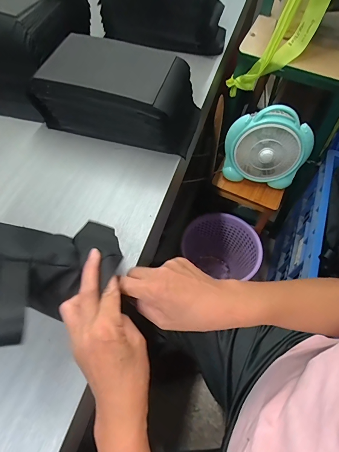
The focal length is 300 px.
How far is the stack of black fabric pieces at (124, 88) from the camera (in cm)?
59.4
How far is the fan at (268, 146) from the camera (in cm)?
88.4
